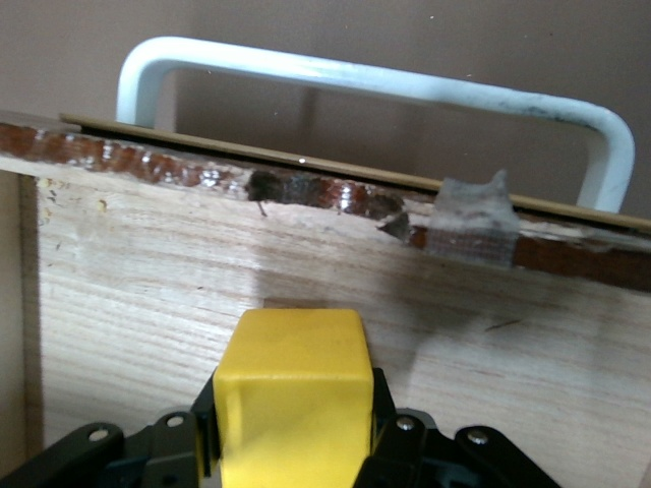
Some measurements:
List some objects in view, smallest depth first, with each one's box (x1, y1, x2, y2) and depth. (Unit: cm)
- gray tape piece: [426, 170, 520, 266]; 9.3 cm
- white metal handle: [116, 37, 635, 212]; 12.0 cm
- wooden drawer: [0, 134, 651, 487]; 19.0 cm

